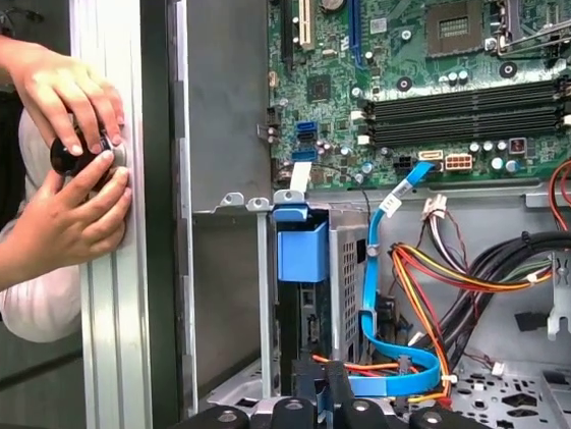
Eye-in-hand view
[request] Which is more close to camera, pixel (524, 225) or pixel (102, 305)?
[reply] It's pixel (524, 225).
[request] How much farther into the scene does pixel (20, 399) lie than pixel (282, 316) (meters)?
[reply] Just about 1.364 metres.
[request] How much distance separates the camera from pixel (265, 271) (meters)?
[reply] It's 0.221 metres away.
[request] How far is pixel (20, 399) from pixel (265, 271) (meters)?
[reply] Somewhere around 1.851 metres.
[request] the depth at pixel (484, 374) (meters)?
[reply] 0.307 metres.
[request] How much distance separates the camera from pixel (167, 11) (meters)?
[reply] Its depth is about 0.225 metres.
